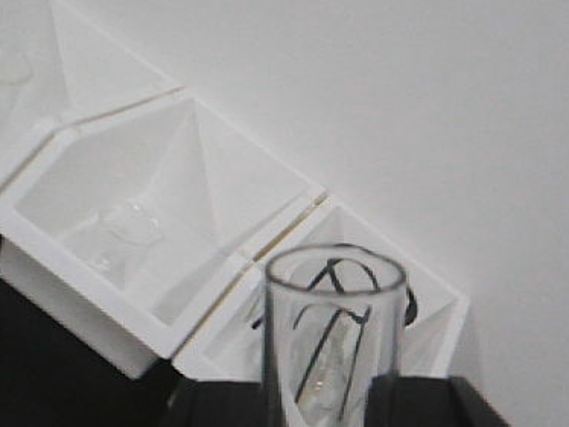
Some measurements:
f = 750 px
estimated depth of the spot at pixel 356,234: 65.9cm.
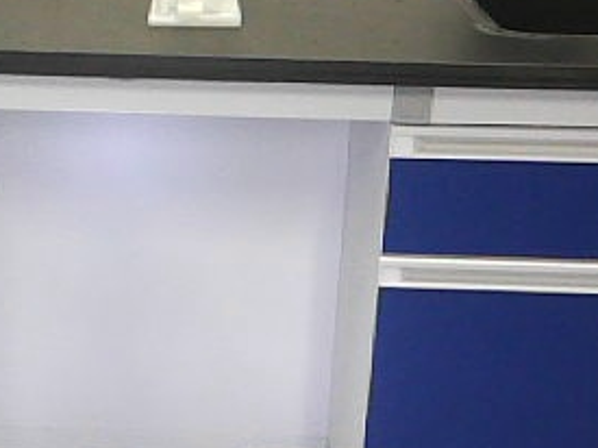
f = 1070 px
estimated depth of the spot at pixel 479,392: 120.0cm.
